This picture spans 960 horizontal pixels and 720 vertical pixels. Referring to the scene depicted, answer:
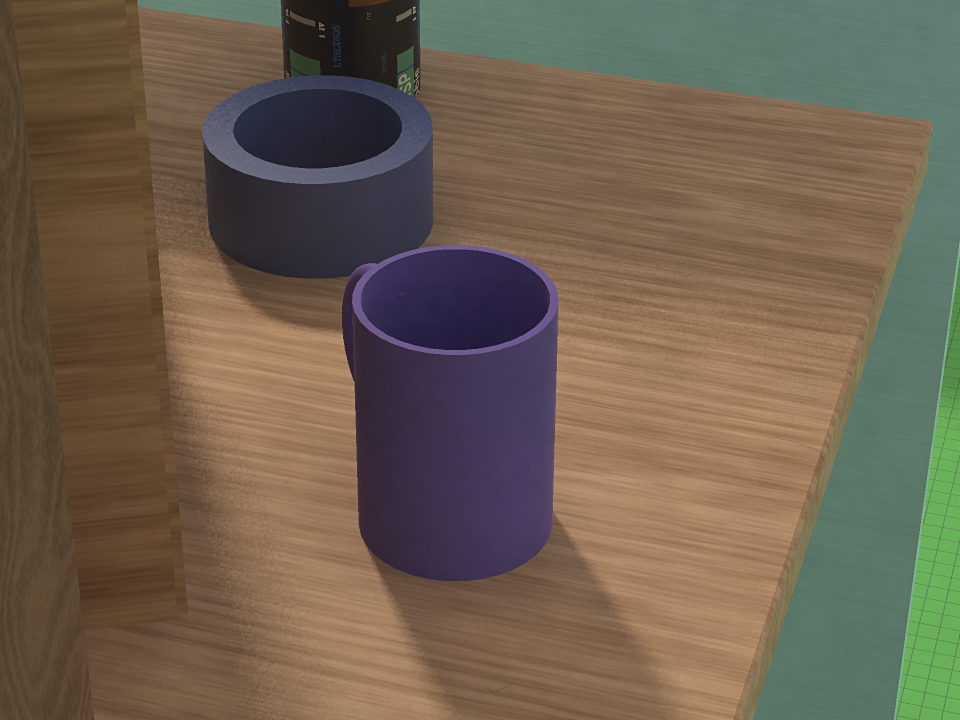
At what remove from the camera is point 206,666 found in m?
0.823

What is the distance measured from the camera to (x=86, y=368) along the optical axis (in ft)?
2.554

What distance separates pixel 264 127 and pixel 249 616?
313mm

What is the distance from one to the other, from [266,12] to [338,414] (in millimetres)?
554

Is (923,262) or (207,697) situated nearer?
(207,697)

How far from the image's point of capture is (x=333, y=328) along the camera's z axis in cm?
100.5

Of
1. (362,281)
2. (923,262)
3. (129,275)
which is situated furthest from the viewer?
(923,262)

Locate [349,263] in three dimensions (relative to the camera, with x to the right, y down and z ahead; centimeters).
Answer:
(-5.8, -4.3, 103.7)

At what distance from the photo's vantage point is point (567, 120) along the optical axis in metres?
1.165

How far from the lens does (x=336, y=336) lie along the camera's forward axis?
1.000m

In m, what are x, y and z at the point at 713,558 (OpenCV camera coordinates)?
(0.087, 0.074, 0.875)

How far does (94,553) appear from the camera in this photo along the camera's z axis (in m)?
0.821

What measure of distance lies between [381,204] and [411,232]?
28mm

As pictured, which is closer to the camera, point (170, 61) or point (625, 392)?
point (625, 392)

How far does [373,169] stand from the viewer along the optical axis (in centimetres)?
102.3

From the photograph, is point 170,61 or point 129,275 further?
point 170,61

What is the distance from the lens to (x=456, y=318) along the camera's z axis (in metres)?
0.883

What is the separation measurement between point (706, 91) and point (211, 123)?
27.3cm

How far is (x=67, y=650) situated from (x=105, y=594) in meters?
0.174

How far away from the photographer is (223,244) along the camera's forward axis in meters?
1.054

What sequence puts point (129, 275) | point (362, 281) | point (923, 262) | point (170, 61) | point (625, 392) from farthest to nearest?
point (923, 262)
point (170, 61)
point (625, 392)
point (362, 281)
point (129, 275)

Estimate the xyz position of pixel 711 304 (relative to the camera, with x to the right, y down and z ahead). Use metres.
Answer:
(0.101, -0.024, 1.023)

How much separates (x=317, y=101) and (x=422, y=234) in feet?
0.281
